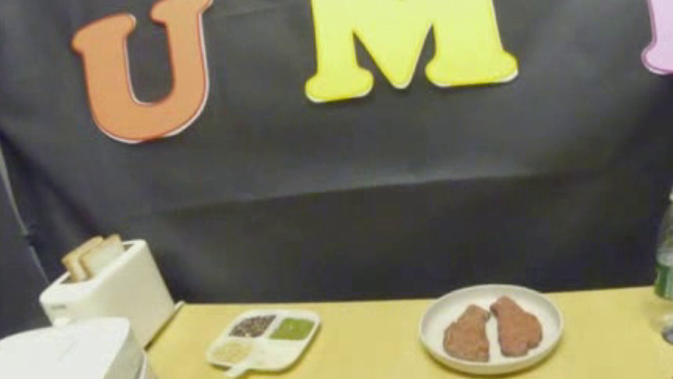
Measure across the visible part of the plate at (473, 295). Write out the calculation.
True size ≈ 20.5 cm
Edge pixels: (420, 330), (563, 330)
Size in pixels = 563 − 420 = 143 px
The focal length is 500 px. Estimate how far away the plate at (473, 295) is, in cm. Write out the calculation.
Depth = focal length × true size / size in pixels = 500 × 20.5 / 143 = 71.7 cm
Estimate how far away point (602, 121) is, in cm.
76.0
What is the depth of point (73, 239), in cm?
91.2
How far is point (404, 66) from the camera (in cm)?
77.7
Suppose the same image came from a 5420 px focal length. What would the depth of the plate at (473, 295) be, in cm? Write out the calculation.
Depth = focal length × true size / size in pixels = 5420 × 20.5 / 143 = 777.0 cm
